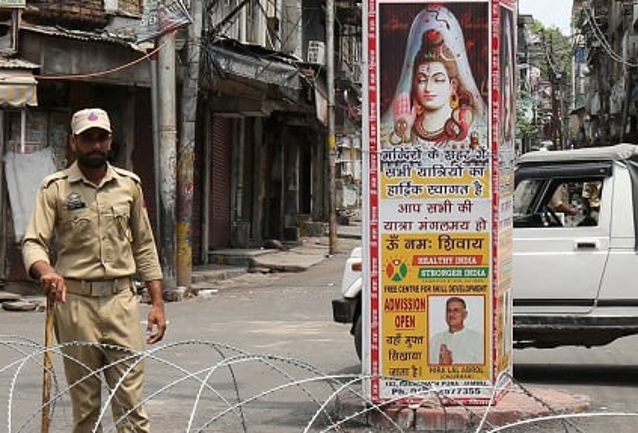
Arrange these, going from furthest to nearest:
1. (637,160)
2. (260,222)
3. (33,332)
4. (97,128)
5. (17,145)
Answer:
(260,222) > (17,145) > (33,332) > (637,160) > (97,128)

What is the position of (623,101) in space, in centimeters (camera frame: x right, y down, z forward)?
(1222, -461, 5724)

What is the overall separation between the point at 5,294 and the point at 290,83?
1078 cm

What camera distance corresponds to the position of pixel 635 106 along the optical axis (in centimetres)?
5586

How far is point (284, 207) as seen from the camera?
47034 mm

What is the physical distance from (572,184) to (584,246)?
24.4 inches

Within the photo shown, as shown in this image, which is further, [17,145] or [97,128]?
[17,145]

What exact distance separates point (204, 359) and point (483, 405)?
5.03 meters

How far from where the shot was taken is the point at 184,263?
23853mm

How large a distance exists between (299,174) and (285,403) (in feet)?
142

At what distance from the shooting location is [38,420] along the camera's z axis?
10748 millimetres

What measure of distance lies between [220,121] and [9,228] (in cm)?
1248

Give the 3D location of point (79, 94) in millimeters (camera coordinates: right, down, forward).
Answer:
(-4192, -2130, 25777)

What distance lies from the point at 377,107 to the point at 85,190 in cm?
330

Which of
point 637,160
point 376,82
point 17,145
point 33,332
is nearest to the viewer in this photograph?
point 376,82

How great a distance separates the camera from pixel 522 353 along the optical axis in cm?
1535

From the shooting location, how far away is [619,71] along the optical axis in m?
63.5

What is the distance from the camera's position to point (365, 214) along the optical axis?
10374 millimetres

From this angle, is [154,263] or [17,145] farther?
[17,145]

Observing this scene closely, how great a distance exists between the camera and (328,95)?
141ft

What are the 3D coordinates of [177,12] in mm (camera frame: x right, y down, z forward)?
(-2254, -3249, 23469)

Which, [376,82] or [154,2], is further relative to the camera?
[154,2]

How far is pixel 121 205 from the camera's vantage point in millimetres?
7397
